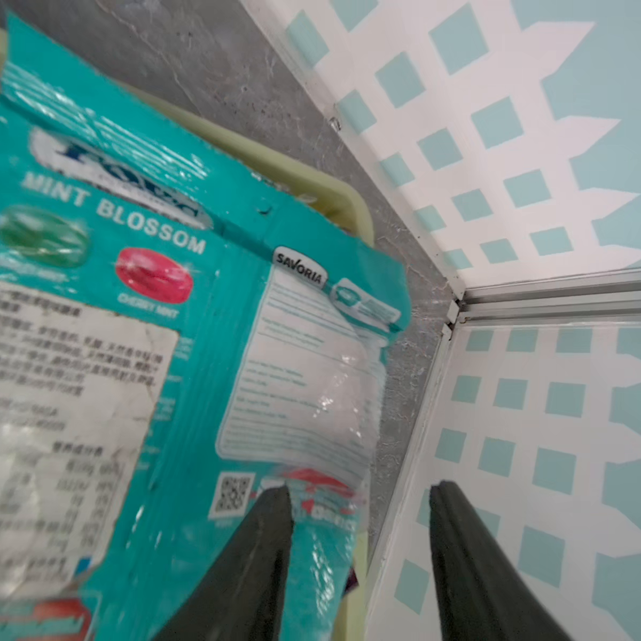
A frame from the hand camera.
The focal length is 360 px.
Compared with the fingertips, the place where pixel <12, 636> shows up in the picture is lower.
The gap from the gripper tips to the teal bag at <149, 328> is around 0.073 metres.
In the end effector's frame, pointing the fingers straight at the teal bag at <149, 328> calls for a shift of 0.056 metres left and 0.042 metres up.
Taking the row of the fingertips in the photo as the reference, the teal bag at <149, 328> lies above it.
